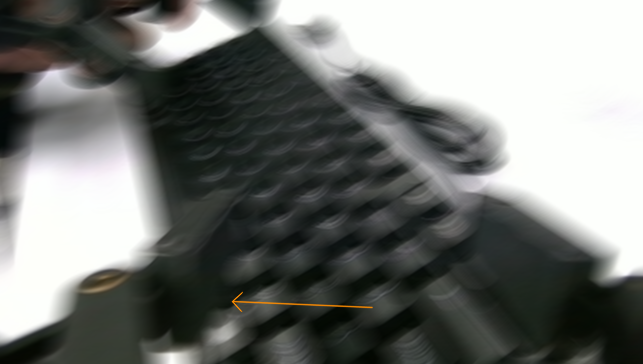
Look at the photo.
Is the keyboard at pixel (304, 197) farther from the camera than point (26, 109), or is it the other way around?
point (26, 109)
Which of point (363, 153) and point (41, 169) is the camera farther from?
point (41, 169)
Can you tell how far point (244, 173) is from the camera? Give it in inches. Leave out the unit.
6.9
